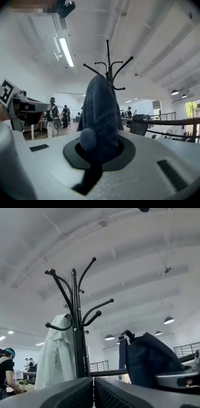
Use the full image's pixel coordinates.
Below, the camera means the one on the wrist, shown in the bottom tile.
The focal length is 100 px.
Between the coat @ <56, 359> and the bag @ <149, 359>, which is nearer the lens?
The bag.
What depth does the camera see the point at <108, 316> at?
5.06m.
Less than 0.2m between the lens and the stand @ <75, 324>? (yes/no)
No.
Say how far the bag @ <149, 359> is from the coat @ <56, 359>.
0.40m.
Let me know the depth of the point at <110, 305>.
4.42m.
